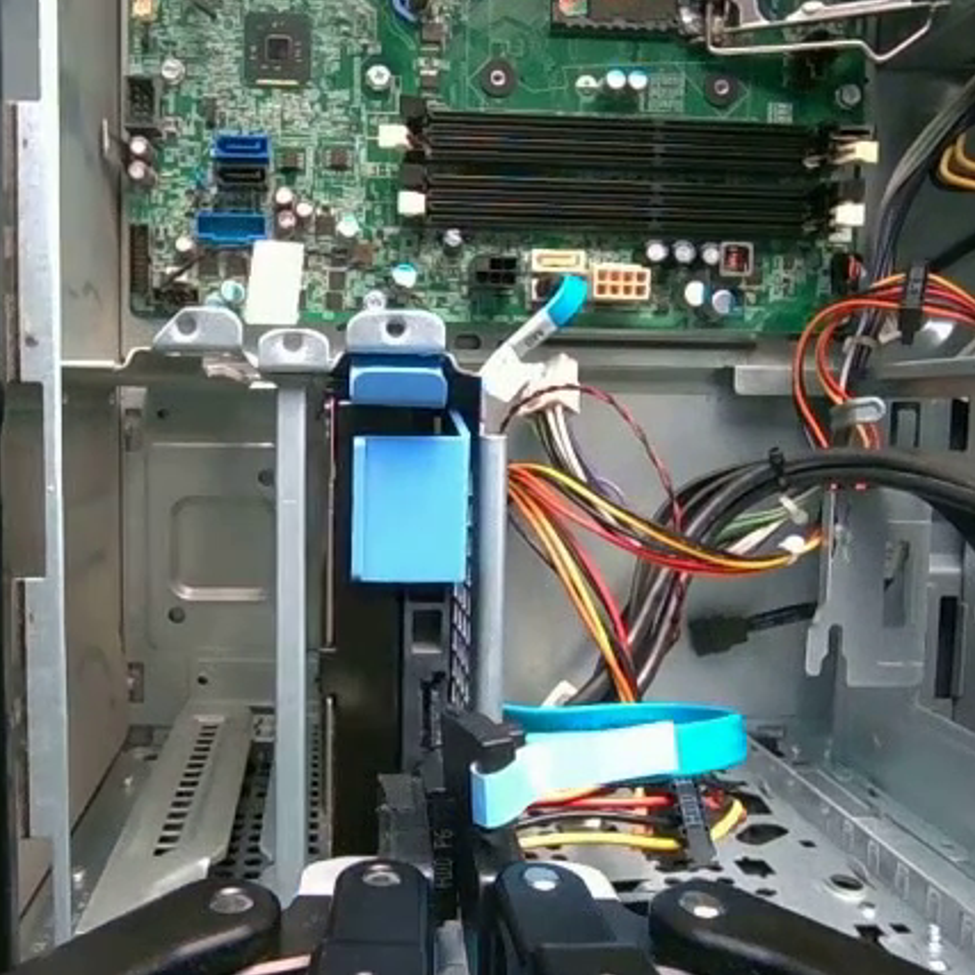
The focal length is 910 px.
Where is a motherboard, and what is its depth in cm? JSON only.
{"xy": [439, 110], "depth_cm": 29.0}
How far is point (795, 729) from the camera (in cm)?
33.5
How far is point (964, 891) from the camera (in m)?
0.224
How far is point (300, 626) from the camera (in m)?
0.165
